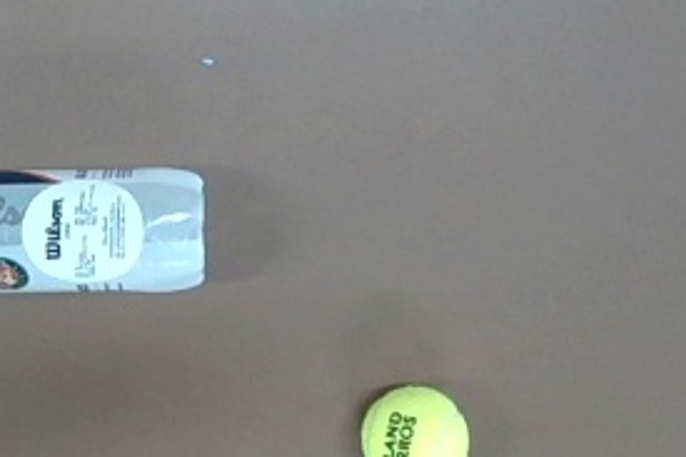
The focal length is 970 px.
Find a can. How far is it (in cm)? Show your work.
Location: (81, 226)
Endpoints: (19, 171), (21, 291)
Size in pixels = sqrt((21 - 19)**2 + (291 - 171)**2) = 120 px
Actual size ~ 7.0 cm
Depth = focal length * actual size / size in pixels = 970 * 7.0 / 120 = 56.6 cm
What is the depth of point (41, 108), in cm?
61.2
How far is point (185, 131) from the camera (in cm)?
61.7
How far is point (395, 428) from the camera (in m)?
0.606
